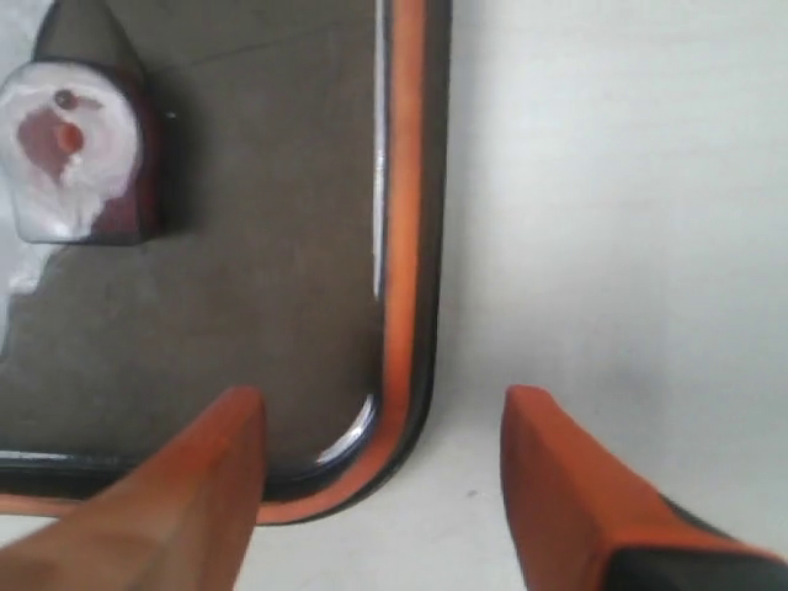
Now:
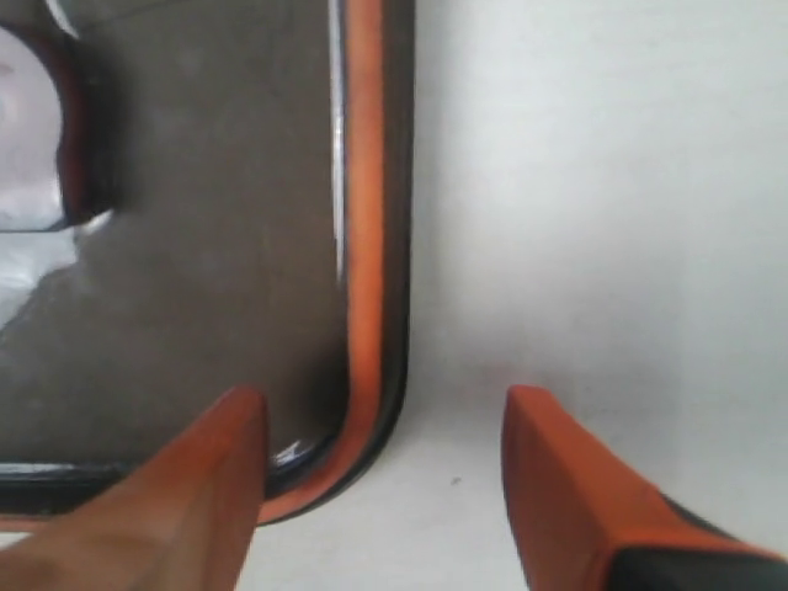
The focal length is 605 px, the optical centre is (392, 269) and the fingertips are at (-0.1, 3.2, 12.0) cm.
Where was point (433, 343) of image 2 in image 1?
[456, 362]
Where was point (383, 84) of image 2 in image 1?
[422, 133]
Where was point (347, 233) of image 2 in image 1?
[386, 257]
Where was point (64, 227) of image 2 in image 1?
[136, 243]
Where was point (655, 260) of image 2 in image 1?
[651, 284]
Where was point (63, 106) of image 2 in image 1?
[143, 137]
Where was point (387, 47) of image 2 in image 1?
[426, 101]
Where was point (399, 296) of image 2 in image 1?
[429, 313]
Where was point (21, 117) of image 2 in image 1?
[105, 145]
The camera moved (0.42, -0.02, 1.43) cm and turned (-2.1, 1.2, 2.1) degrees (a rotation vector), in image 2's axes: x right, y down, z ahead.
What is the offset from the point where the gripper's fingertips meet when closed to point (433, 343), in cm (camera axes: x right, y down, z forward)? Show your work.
Same point in image 1: (456, 362)
Lens distortion: small
Without the rotation = (456, 362) rotated by (2.1, -1.2, -2.1) degrees = (446, 337)
Parallax in x = 446 − 433 = 13 px
Pixels from centre = 446 − 392 = 54 px
Depth = (focal length × move right − pixels from centre × move ahead) ÷ parallax = (605 × 0.42 − 54 × 1.43) ÷ 13 = (254.1 − 77.22) ÷ 13 = 176.88 ÷ 13 = 13.6 cm
Right of the camera = (x − centre x) × depth ÷ focal length = (433 − 392) × 13.6 ÷ 605 = 0.9 cm
Down from the camera = (y − centre y) × depth ÷ focal length = (343 − 269) × 13.6 ÷ 605 = 1.7 cm
Offset = (right, down, depth) − fingertips = (0.9, 1.7, 13.6) − (-0.1, 3.2, 12.0) = (1.0, -1.5, 1.6) cm
Would the fingertips close on that exact spot? no
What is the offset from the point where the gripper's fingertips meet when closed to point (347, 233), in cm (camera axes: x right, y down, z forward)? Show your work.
Same point in image 1: (386, 257)
Lens distortion: small
Without the rotation = (386, 257) rotated by (2.1, -1.2, -2.1) degrees = (372, 235)
Parallax in x = 372 − 347 = 25 px
Pixels from centre = 372 − 392 = -20 px
Depth = (focal length × move right − pixels from centre × move ahead) ÷ parallax = (605 × 0.42 − (-20) × 1.43) ÷ 25 = (254.1 − (-28.6)) ÷ 25 = 282.7 ÷ 25 = 11.3 cm
Right of the camera = (x − centre x) × depth ÷ focal length = (347 − 392) × 11.3 ÷ 605 = -0.8 cm
Down from the camera = (y − centre y) × depth ÷ focal length = (233 − 269) × 11.3 ÷ 605 = -0.7 cm
Offset = (right, down, depth) − fingertips = (-0.8, -0.7, 11.3) − (-0.1, 3.2, 12.0) = (-0.7, -3.9, -0.7) cm
Would the fingertips close on that exact spot? no
